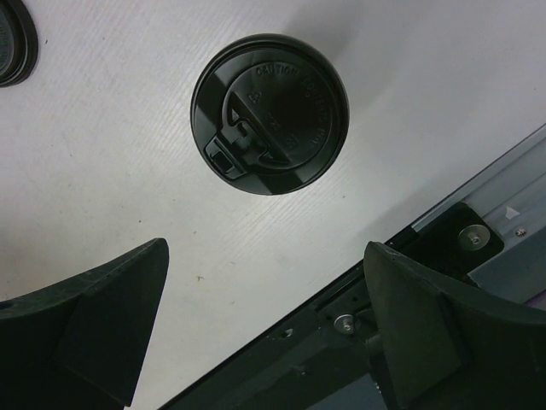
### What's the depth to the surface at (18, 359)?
The surface at (18, 359) sits about 0.061 metres away.

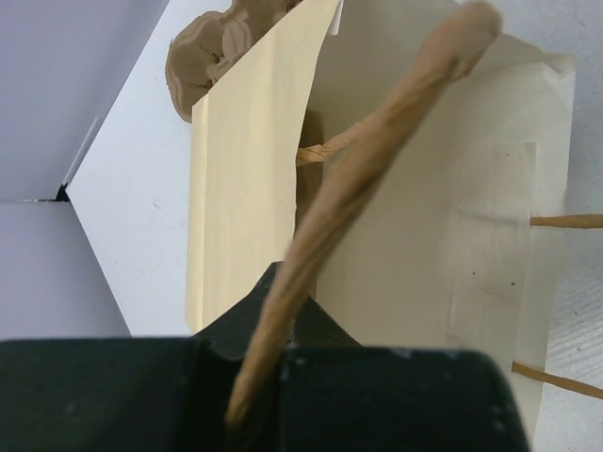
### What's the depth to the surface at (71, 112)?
The surface at (71, 112) sits about 0.597 metres away.

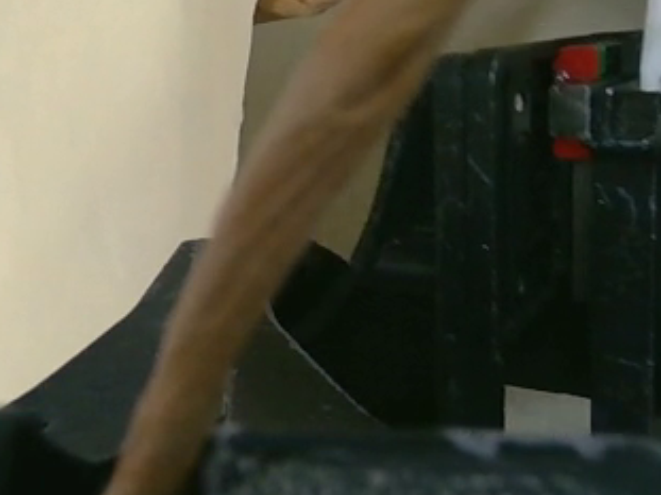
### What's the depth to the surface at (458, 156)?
The surface at (458, 156) sits about 0.138 metres away.

